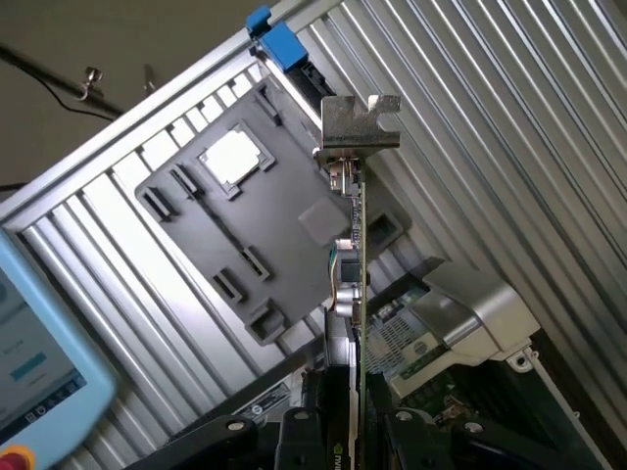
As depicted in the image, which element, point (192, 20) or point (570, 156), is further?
point (192, 20)

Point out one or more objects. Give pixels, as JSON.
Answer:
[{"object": "gpu", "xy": [359, 245]}]

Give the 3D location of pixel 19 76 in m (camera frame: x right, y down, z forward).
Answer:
(-0.963, -0.534, 1.251)

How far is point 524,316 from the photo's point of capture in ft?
0.81

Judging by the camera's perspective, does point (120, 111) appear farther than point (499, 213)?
Yes

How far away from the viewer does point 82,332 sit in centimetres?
38.4

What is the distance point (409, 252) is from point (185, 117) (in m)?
0.28

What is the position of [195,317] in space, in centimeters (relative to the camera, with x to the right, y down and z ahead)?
(-12.7, 8.5, 41.6)

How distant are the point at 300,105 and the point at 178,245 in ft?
0.72

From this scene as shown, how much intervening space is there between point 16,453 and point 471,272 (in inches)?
18.16

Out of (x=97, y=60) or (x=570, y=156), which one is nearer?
(x=570, y=156)

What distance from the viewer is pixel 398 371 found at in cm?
26.6

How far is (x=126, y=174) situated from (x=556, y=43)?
0.48 meters

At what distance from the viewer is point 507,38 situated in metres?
0.41

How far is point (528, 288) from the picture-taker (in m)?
0.42

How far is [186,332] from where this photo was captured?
1.366 feet

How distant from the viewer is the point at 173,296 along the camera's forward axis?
0.41 meters

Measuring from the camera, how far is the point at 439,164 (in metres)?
0.41
